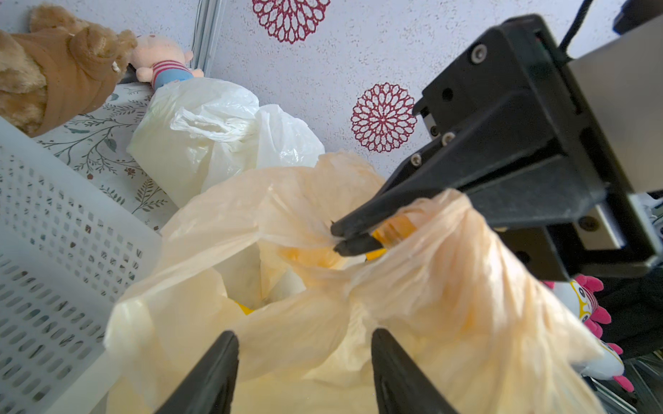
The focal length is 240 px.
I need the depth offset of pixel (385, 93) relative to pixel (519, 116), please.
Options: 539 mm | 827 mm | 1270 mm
539 mm

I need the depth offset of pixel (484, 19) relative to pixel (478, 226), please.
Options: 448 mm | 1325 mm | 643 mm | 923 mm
448 mm

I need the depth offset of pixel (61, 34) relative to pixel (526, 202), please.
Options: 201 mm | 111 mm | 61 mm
201 mm

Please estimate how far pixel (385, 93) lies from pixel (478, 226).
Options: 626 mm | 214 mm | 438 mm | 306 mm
626 mm

